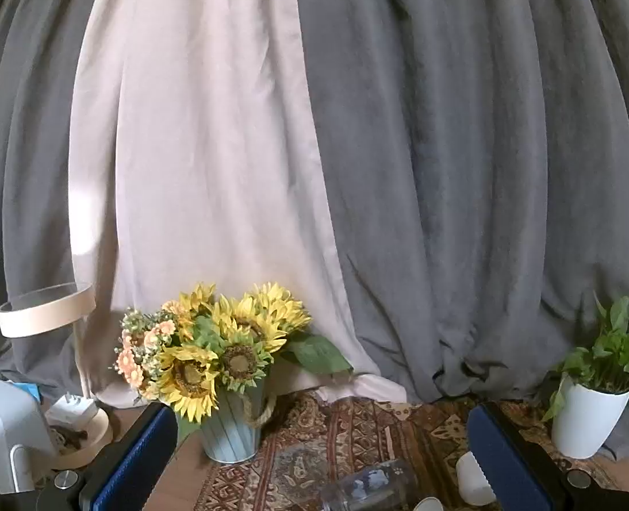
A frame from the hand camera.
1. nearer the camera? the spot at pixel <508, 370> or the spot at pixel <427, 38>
The spot at pixel <427, 38>.
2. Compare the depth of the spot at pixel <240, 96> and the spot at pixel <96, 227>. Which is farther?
The spot at pixel <96, 227>.
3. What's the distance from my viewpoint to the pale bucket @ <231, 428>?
Approximately 18.1 inches.
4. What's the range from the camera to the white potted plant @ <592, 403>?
Approximately 14.9 inches.
